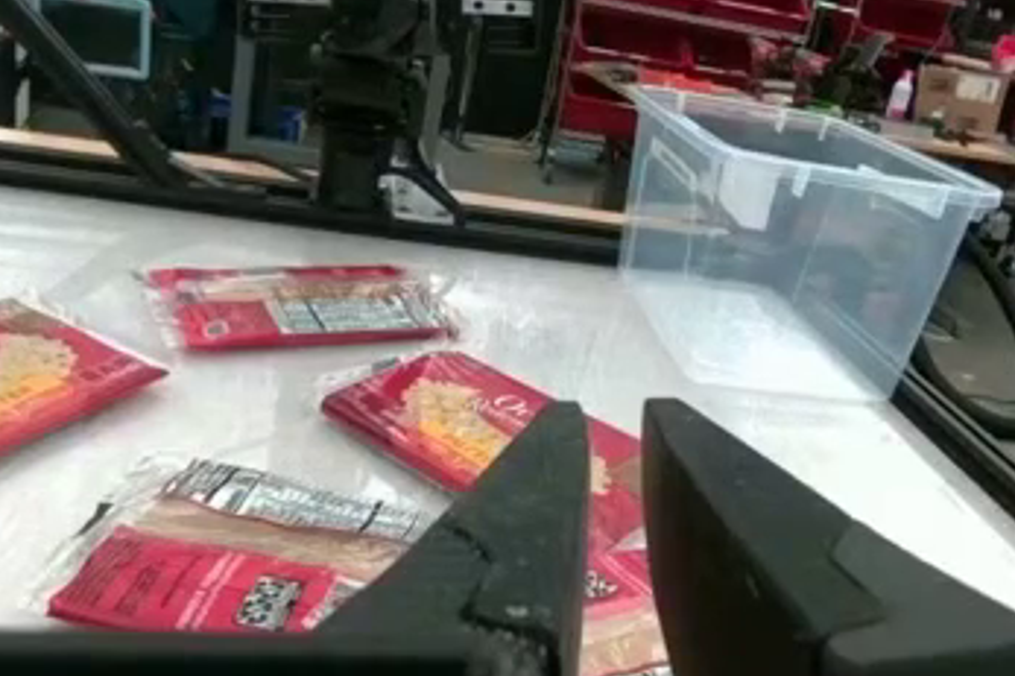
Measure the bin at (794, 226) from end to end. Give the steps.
Real span: about 22.1 cm
Opposite edges: (626, 229), (944, 274)
Span in the image = sqrt((944 - 626)^2 + (274 - 229)^2) = 321 px
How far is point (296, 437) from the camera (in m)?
0.439
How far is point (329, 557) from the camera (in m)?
0.339
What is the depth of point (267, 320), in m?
0.532
